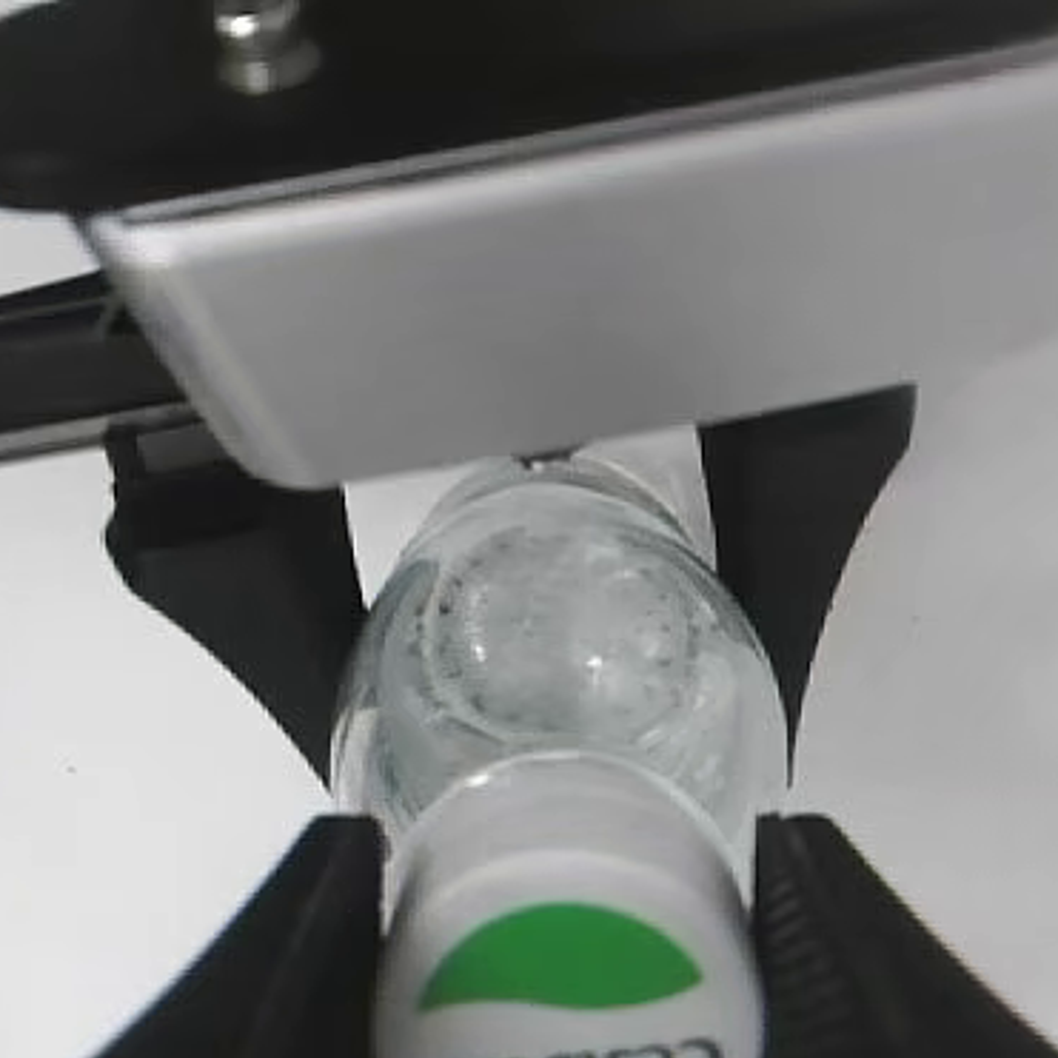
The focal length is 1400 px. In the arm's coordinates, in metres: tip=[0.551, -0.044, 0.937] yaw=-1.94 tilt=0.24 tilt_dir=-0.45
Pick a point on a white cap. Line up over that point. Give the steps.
White cap: pixel (563, 1028)
Going straight down, the gripper lands at: (572, 926)
Gap right in the picture: about -0.002 m
Gap up in the picture: about -0.001 m
Picture right, in the arm's axes = (cos(yaw), sin(yaw)) = (cos(-1.94), sin(-1.94)) = (-0.361, -0.933)
Picture up, in the arm's axes = (-sin(yaw), cos(yaw)) = (0.933, -0.361)
Move = gap right * picture right + gap up * picture up = -0.002 * (-0.361, -0.933) + (-0.001) * (0.933, -0.361) = (0.000, 0.002) m
Goal = tip + move = (0.551, -0.044) + (0.000, 0.002) = (0.551, -0.042) m
Length of the move = sqrt(0.000^2 + 0.002^2) = 0.002 m
Lined up to begin with (within 0.02 m)? 0.002 < 0.02, so yes
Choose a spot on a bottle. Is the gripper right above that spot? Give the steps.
Bottle: pixel (563, 643)
Going straight down, the gripper lands at: (572, 926)
Gap right in the picture: about 0.001 m
Gap up in the picture: about 0.017 m
Picture right, in the arm's axes = (cos(yaw), sin(yaw)) = (cos(-1.94), sin(-1.94)) = (-0.361, -0.933)
Picture up, in the arm's axes = (-sin(yaw), cos(yaw)) = (0.933, -0.361)
Move = gap right * picture right + gap up * picture up = 0.001 * (-0.361, -0.933) + 0.017 * (0.933, -0.361) = (0.016, -0.007) m
Goal = tip + move = (0.551, -0.044) + (0.016, -0.007) = (0.567, -0.051) m
Length of the move = sqrt(0.016^2 + (-0.007)^2) = 0.017 m
Lined up (within 0.02 m)? 0.017 < 0.02, so yes
